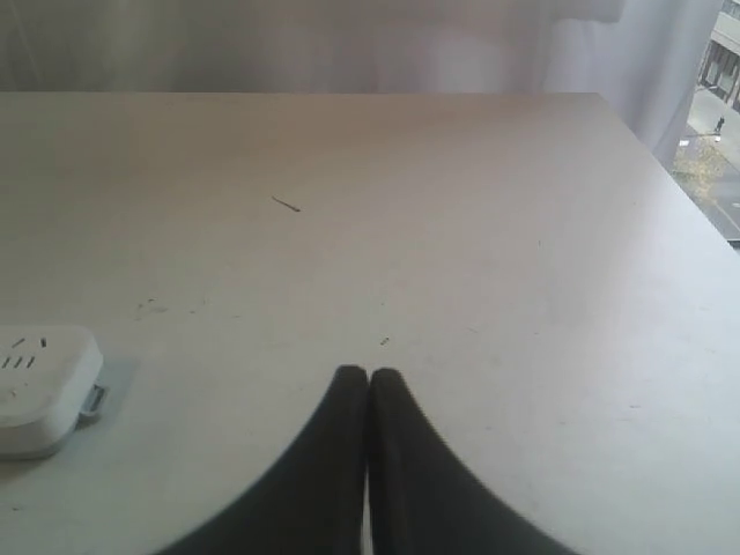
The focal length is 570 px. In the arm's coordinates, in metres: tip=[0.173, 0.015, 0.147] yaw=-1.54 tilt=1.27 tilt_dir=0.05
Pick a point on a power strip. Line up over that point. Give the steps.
Power strip: at (50, 363)
Going straight down, the gripper lands: below the image
Offset right in the image ≈ -0.170 m
Offset up in the image ≈ 0.124 m
Image right, in the arm's axes = (cos(yaw), sin(yaw)) = (cos(-1.54), sin(-1.54)) = (0.031, -1.000)
Image up, in the arm's axes = (-sin(yaw), cos(yaw)) = (1.000, 0.031)
Move = offset right × image right + offset up × image up = -0.170 × (0.031, -1.000) + 0.124 × (1.000, 0.031) = (0.119, 0.174) m
New position = tip + move = (0.173, 0.015) + (0.119, 0.174) = (0.292, 0.189) m
Length of the move = √(0.119² + 0.174²) = 0.211 m
Lined up before moving (within 0.02 m)? 0.211 ≥ 0.02, so no
